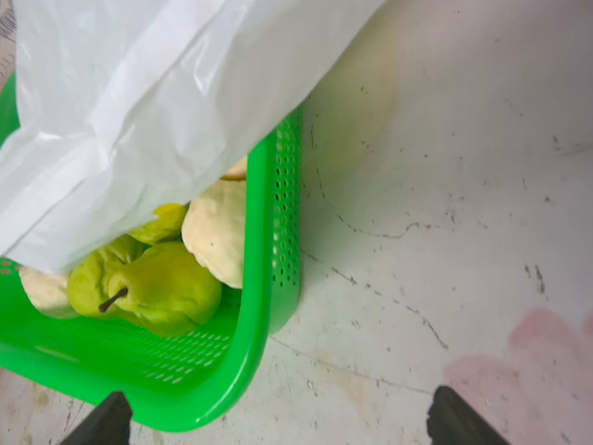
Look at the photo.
closer to TCP (the stemmed green pear located at (166, 291)/the plain white bag located at (183, 30))	plain white bag
